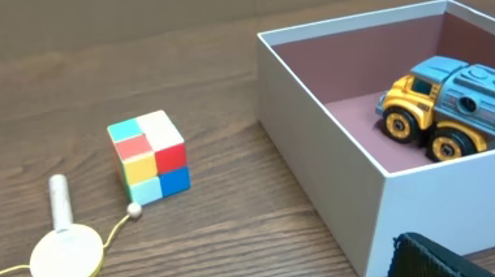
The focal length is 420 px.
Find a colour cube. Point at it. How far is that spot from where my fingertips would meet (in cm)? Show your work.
Where the fingertips would meet: at (183, 247), depth ~ 9.5 cm
Colour cube: at (147, 139), depth ~ 32.6 cm
Forward = object depth - fingertip depth = 32.6 - 9.5 = 23.1 cm
Right of the fingertips ~ -3.0 cm
Down from the fingertips ~ -0.2 cm
Straight-line distance = sqrt(forward**2 + right**2 + down**2) = sqrt(23.1**2 + (-3.0)**2 + (-0.2)**2) = 23.3 cm
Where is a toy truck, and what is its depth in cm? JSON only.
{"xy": [460, 104], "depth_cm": 31.6}
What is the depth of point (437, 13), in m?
0.395
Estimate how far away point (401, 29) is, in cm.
39.7
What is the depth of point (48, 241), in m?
0.300
